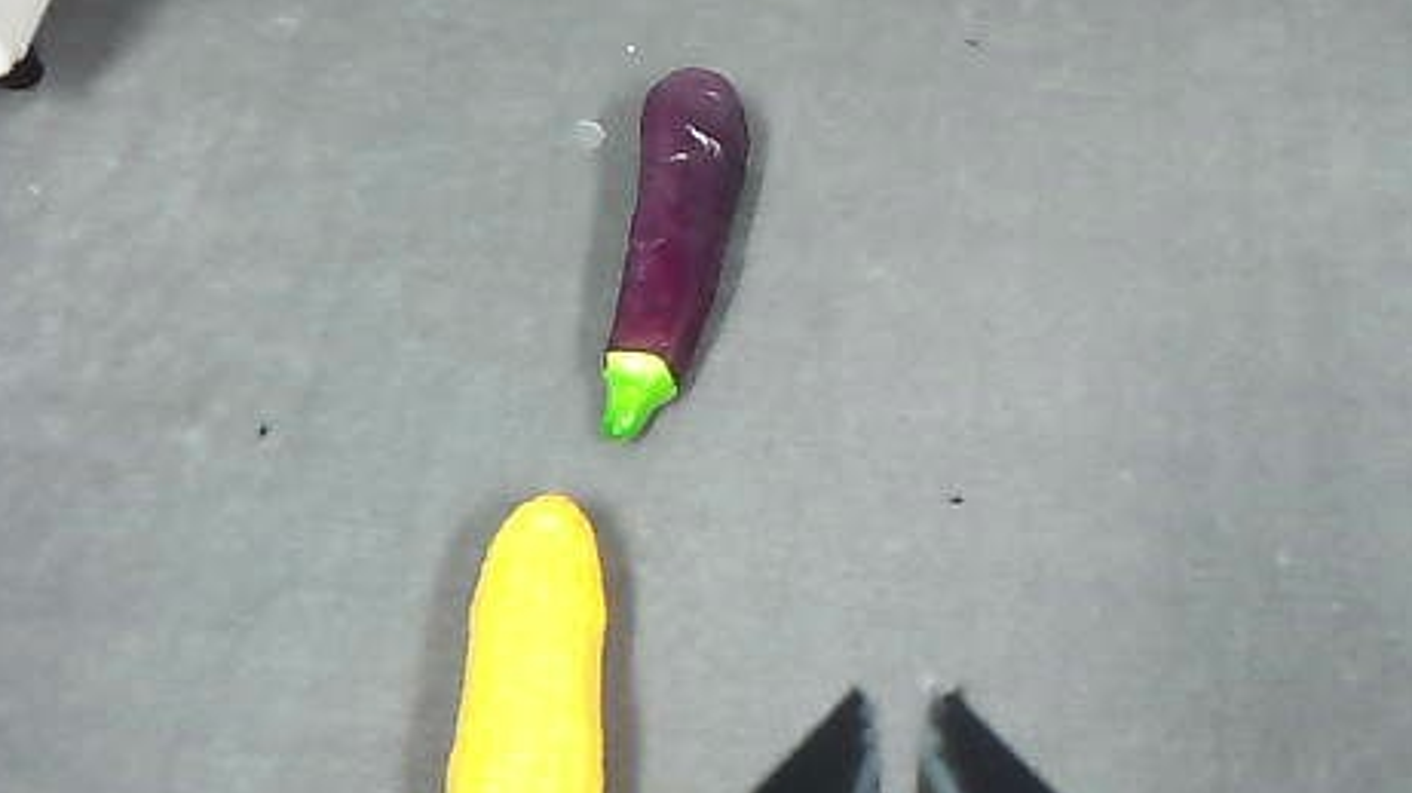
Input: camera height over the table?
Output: Roughly 0.437 meters
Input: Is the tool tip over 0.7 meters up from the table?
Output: No
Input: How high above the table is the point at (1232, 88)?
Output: Roughly 0.000 meters
